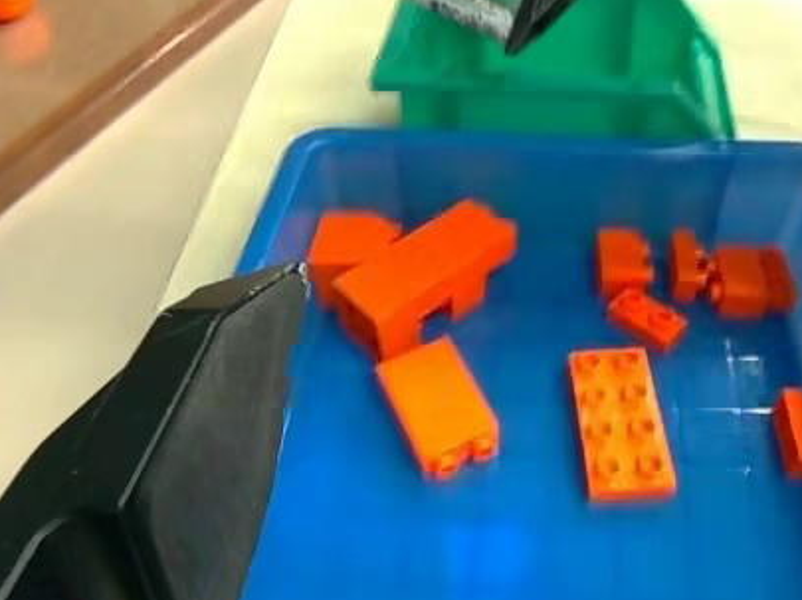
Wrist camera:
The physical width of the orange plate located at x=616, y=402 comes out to 1 inch.
